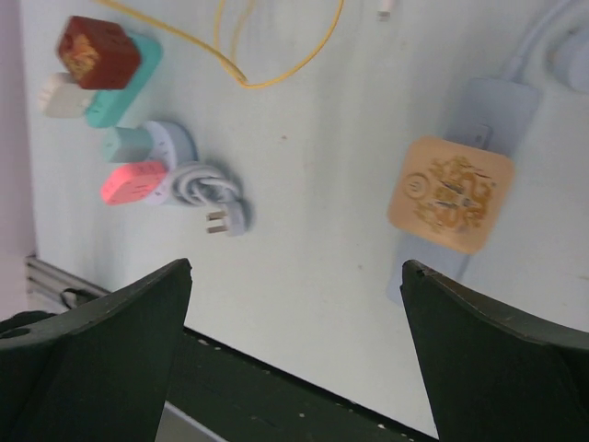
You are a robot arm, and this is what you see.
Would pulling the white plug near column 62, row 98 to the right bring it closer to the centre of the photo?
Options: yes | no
yes
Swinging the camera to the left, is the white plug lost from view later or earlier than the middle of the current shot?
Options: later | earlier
later
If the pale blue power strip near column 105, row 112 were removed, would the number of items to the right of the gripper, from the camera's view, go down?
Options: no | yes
no
